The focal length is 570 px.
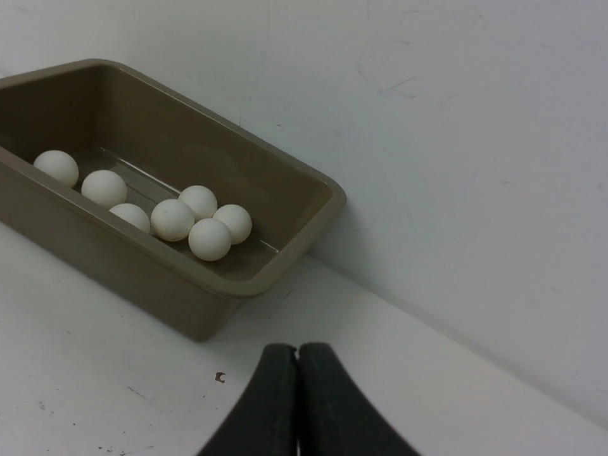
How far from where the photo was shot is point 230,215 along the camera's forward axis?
0.551 m

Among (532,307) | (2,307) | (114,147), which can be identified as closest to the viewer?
(2,307)

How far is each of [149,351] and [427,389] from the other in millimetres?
246

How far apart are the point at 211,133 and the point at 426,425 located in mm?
341

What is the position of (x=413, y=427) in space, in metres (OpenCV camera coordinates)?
(0.089, 0.163, 0.471)

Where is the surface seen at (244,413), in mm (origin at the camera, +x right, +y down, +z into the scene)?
(-9, 28, 87)

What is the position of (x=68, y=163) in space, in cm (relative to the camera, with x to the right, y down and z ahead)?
(-21.8, -5.9, 52.4)

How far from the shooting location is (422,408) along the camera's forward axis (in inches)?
19.39

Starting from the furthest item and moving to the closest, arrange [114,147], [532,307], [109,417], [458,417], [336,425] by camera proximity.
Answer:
[114,147] > [532,307] > [458,417] > [109,417] > [336,425]

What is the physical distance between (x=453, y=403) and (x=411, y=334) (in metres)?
0.082

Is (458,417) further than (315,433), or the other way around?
(458,417)

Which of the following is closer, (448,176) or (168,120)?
(448,176)

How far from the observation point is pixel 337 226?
0.595m

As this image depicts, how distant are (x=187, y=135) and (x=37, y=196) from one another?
194 millimetres

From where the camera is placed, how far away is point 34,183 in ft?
1.336

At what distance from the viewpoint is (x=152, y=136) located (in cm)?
60.5

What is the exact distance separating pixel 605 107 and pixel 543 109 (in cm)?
4.3

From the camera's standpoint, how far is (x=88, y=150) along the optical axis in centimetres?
61.8

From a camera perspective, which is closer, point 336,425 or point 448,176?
point 336,425

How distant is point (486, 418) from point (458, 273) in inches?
5.29

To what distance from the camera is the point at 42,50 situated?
2.172 ft

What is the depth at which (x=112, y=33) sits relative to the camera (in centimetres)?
61.5

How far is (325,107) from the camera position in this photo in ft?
1.800
